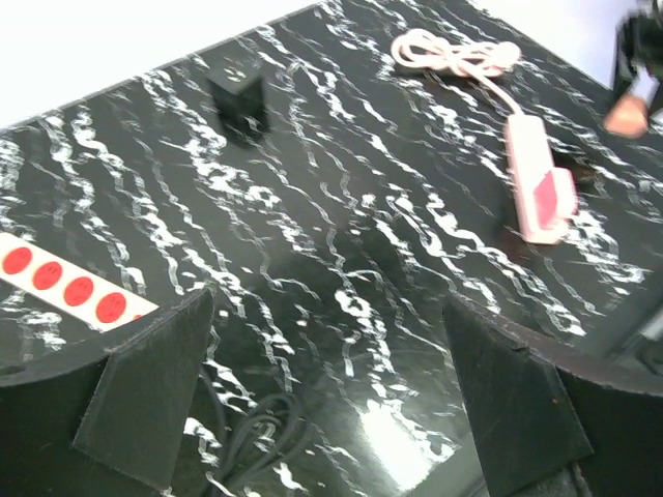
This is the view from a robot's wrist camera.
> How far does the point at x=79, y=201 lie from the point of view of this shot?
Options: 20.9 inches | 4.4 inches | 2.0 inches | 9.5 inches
20.9 inches
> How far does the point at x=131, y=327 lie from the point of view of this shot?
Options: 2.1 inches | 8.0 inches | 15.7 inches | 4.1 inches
4.1 inches
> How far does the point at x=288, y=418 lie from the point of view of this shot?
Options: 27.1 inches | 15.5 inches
15.5 inches
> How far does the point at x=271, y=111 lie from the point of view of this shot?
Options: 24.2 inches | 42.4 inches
24.2 inches
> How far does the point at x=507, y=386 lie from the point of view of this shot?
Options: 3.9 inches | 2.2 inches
3.9 inches
